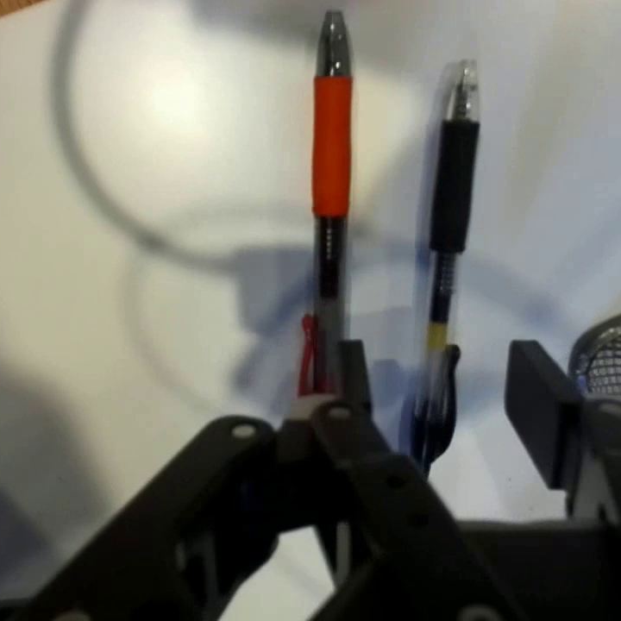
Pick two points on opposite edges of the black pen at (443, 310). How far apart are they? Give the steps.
Actual size ≈ 13.5 cm
Edges: (429, 468), (466, 60)
Size in pixels = √((466 - 429)² + (468 - 60)²) = 410 px
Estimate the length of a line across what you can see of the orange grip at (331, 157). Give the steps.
Actual size ≈ 3.8 cm
Edges: (331, 217), (332, 77)
Size in pixels = √((332 - 331)² + (217 - 77)²) = 140 px
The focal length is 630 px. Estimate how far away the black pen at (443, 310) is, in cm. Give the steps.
Depth = focal length · actual size / size in pixels = 630 · 13.5 / 410 = 20.7 cm
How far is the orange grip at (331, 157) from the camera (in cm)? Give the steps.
Depth = focal length · actual size / size in pixels = 630 · 3.8 / 140 = 17.1 cm
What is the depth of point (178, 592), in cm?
8.4
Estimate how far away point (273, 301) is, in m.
0.204
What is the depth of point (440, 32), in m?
0.176
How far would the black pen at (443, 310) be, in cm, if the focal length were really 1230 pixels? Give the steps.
Depth = focal length · actual size / size in pixels = 1230 · 13.5 / 410 = 40.5 cm
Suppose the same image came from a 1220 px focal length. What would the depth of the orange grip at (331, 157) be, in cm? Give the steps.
Depth = focal length · actual size / size in pixels = 1220 · 3.8 / 140 = 33.1 cm
